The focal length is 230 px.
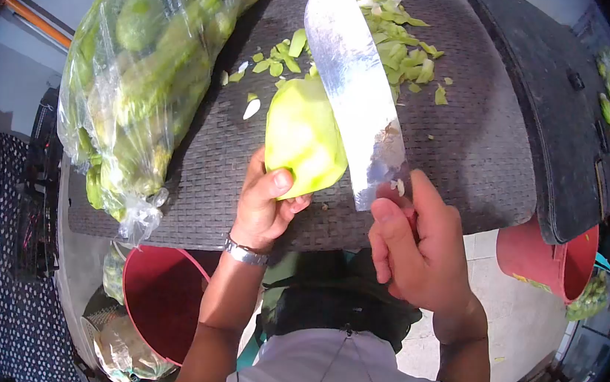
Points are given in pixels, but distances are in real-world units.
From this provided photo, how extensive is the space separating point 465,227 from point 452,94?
222 millimetres

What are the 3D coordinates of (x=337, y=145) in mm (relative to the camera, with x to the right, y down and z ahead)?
(24, -34, 170)

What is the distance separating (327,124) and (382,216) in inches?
3.11

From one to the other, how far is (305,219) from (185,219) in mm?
208

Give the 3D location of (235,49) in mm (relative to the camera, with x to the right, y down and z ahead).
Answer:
(-134, -276, 371)

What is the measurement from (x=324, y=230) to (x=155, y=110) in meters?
0.28

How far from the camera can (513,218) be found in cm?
27.3

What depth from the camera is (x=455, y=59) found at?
30.8 centimetres

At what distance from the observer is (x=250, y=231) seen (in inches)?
9.91

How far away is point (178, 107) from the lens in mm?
283

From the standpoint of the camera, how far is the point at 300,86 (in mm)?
159

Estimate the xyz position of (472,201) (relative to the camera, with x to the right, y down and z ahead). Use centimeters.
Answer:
(26.5, 1.6, 29.1)

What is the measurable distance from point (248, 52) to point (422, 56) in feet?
1.06

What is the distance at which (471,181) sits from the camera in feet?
0.96

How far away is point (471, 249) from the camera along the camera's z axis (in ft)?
2.91

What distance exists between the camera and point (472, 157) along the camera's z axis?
29.6 centimetres

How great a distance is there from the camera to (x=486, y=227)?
0.931 ft

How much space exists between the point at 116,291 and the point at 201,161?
1.16 meters
